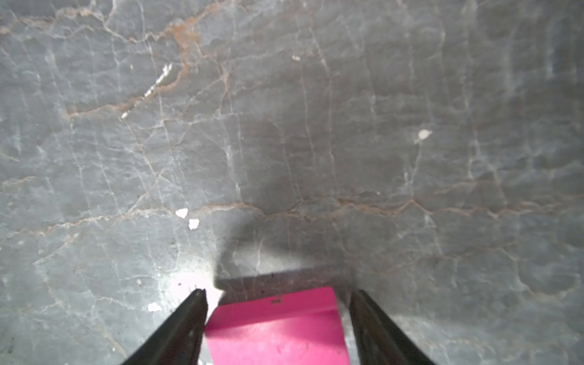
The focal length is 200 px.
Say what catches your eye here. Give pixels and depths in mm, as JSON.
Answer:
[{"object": "loose magenta brick", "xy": [274, 328], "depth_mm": 84}]

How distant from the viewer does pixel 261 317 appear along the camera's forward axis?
0.284 feet

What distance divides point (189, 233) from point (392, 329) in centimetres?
9.0

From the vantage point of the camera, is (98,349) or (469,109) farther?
(98,349)

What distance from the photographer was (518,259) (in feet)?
0.28

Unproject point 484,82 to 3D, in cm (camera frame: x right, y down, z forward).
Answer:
(7.6, -3.5, 7.6)

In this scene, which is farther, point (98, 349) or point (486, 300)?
point (98, 349)

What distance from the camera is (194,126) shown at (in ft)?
0.30

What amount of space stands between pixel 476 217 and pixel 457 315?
42mm

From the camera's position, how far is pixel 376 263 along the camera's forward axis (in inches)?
3.60

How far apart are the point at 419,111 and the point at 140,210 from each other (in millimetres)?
131

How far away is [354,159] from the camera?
0.281 feet

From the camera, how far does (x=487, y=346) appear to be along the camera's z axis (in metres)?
0.09

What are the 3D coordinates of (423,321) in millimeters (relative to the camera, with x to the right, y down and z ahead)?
(65, 59, 93)

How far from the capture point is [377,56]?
0.258 feet

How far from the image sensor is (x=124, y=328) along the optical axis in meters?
0.11

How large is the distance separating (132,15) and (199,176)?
68 millimetres

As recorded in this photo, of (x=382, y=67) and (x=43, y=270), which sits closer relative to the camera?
(x=382, y=67)
